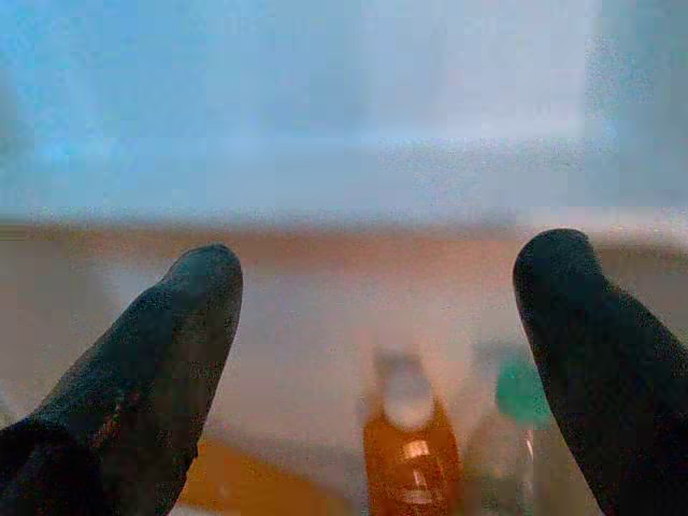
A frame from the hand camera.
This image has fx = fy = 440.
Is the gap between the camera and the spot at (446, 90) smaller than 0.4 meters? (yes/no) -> Yes
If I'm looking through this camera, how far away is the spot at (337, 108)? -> 172 millimeters
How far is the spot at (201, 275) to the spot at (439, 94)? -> 119 millimeters
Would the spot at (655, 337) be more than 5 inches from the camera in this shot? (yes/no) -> No
